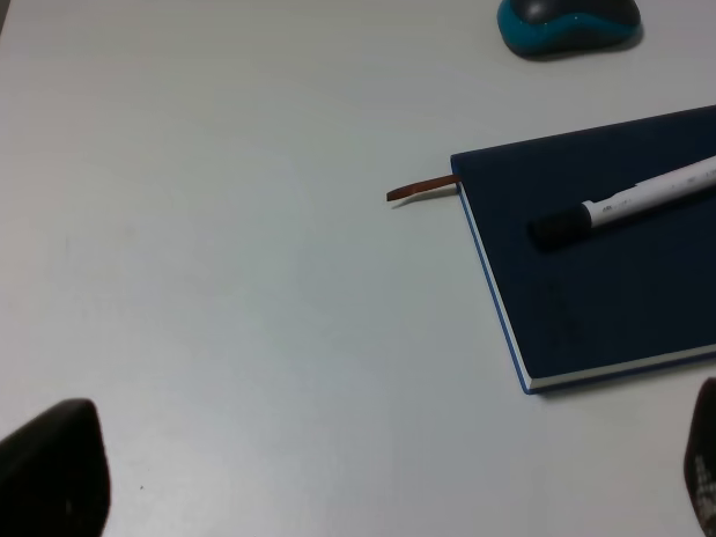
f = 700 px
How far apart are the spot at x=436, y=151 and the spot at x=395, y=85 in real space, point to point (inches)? approximately 2.6 inches
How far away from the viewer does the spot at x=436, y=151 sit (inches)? approximately 17.8 inches
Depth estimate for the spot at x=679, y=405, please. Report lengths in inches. approximately 13.9 inches
